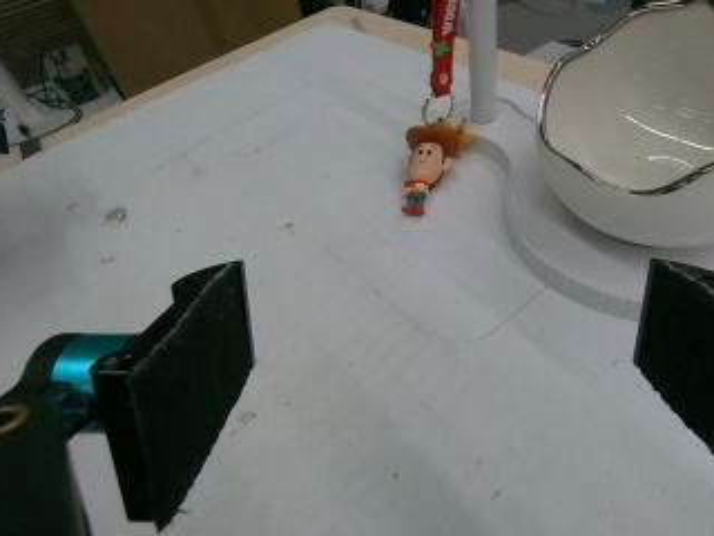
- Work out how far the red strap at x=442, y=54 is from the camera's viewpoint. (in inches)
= 12.9
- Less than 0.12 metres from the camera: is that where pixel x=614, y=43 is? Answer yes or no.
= no
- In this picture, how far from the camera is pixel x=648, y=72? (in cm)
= 26.7
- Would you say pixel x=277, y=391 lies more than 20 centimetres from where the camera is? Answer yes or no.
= yes
